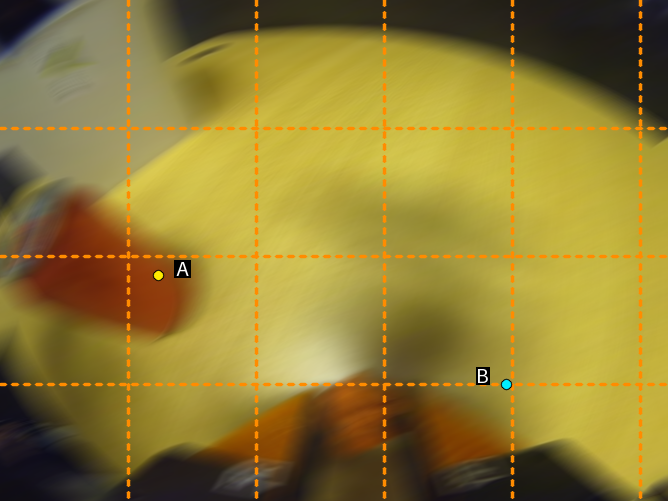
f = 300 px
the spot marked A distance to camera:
14cm
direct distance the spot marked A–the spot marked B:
21cm
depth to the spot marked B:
13cm
